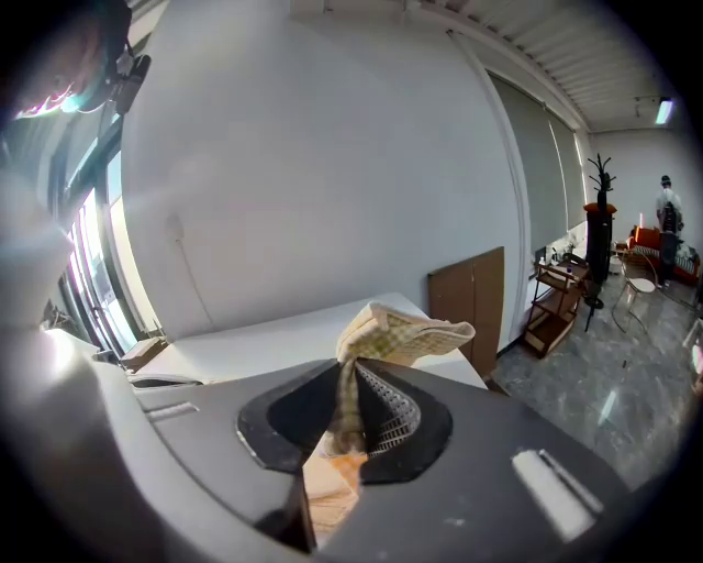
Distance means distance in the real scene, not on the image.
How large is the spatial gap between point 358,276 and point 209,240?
0.666m

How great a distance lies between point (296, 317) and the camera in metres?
0.587

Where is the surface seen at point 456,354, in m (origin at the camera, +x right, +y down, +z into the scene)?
(0.194, 0.139, 0.256)

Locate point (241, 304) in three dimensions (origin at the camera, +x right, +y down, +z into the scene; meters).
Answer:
(-0.483, 0.114, 0.653)

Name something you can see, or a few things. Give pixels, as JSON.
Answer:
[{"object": "cloth", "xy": [385, 335]}]

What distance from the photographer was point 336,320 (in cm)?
49.4

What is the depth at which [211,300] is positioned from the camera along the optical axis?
2.076 ft

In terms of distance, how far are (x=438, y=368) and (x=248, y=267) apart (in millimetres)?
714

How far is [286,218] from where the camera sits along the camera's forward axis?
59.9 centimetres

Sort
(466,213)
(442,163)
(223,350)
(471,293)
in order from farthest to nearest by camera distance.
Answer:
(471,293)
(466,213)
(442,163)
(223,350)

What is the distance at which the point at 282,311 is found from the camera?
67.9cm

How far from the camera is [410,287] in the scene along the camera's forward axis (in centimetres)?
74.2

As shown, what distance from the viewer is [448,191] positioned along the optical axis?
0.665 metres

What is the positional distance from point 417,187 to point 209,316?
1133 mm

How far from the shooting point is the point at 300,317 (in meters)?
0.578

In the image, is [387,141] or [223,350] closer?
[223,350]

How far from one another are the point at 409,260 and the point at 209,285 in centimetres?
91.2

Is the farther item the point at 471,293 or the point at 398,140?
the point at 471,293
